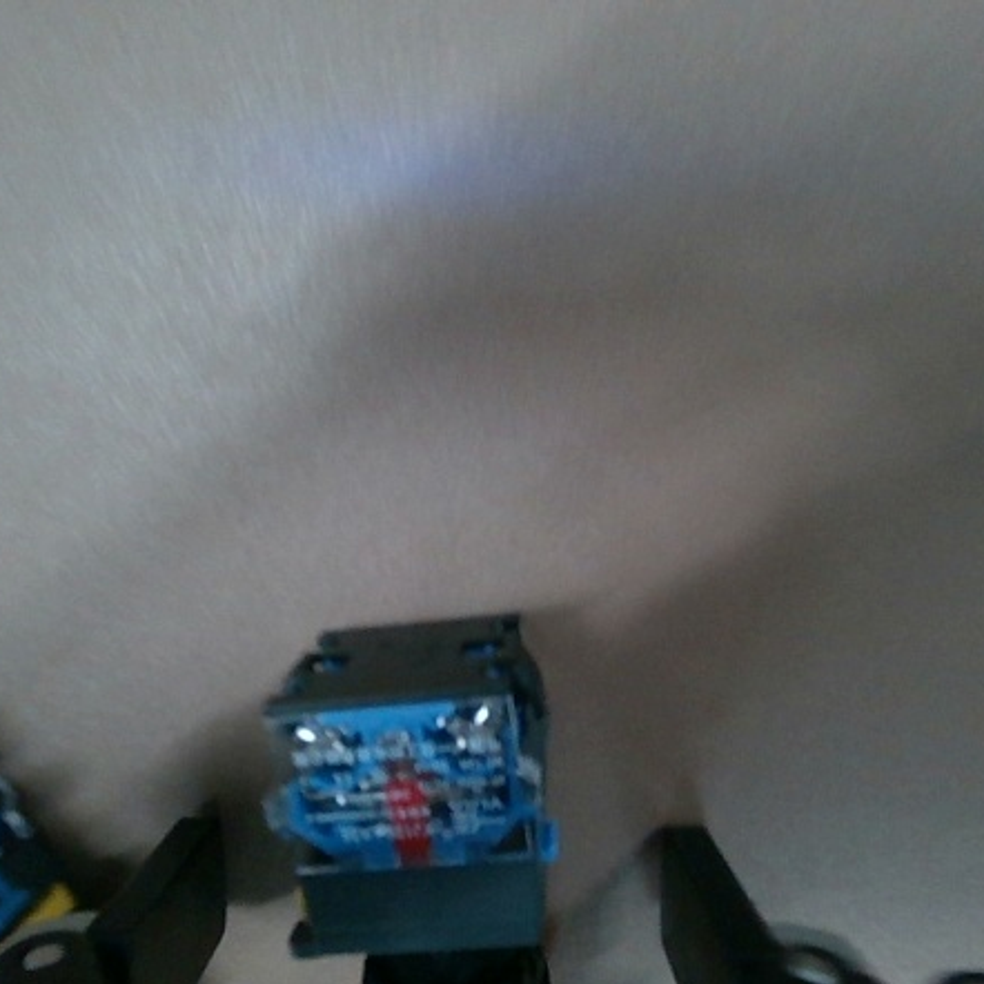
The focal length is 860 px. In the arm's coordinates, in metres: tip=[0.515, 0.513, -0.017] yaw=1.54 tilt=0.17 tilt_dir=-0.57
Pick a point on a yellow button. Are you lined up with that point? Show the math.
Yellow button: at (410, 813)
Where the gripper would land: (449, 851)
Gap right in the image ~ 0.002 m
Gap up in the image ~ 0.037 m
Image right, in the arm's axes = (cos(yaw), sin(yaw)) = (cos(1.54), sin(1.54)) = (0.031, 1.000)
Image up, in the arm's axes = (-sin(yaw), cos(yaw)) = (-1.000, 0.031)
Move = gap right * image right + gap up * image up = 0.002 * (0.031, 1.000) + 0.037 * (-1.000, 0.031) = (-0.037, 0.003) m
Target = tip + move = (0.515, 0.513) + (-0.037, 0.003) = (0.478, 0.516) m
Distance to move = sqrt((-0.037)**2 + 0.003**2) = 0.037 m
Lined up (within 0.02 m)? 0.037 >= 0.02, so no
